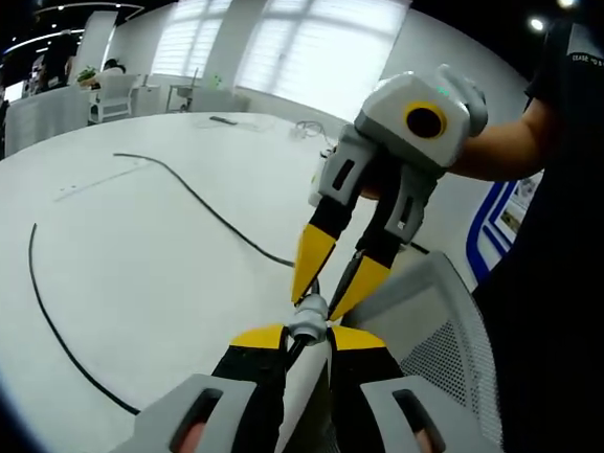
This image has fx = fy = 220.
1. Please identify which of the spot at pixel (326,311) and the spot at pixel (233,154) is nearest the camera. Reply in plain English.
It looks like the spot at pixel (326,311) is nearer.
2. depth from camera for the spot at pixel (223,115)
(Unit: cm) Reply in plain English.
130.9 cm or so.
3. Find how much deeper the spot at pixel (285,113) is than the spot at pixel (228,95) in this image. (Unit: cm) Reply in plain English.
The spot at pixel (285,113) is farther by 91.9 cm.
4. Could you tell me how far apart the spot at pixel (358,193) and the spot at pixel (233,154) really are in cm? Reply in plain English.
Just about 68.4 cm.
5. distance from camera to the spot at pixel (306,399) in cm? Reply in plain English.
Its depth is about 19.4 cm.
6. How distant is the spot at pixel (285,113) from the spot at pixel (228,95) in cm? Reply in plain English.
About 104.9 cm.
